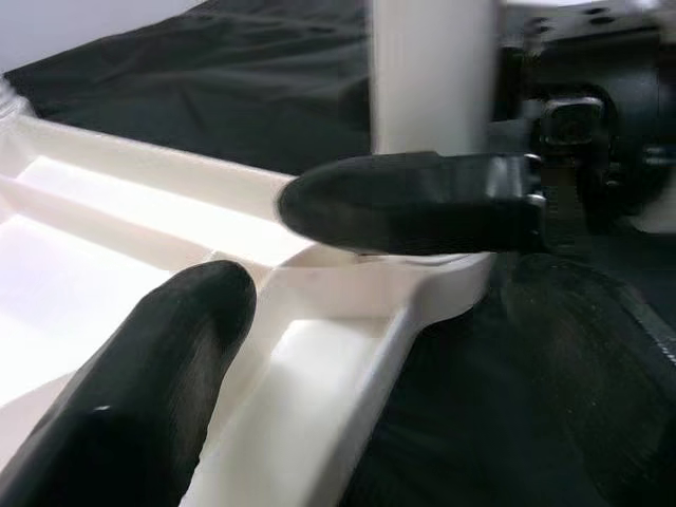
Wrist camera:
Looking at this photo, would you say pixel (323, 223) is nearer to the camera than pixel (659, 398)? No
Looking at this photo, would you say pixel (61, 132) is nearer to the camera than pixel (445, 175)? No
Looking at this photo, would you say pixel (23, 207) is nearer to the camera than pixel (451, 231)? No
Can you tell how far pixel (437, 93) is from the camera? 12.0 cm
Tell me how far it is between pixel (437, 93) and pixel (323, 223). 4.9 cm
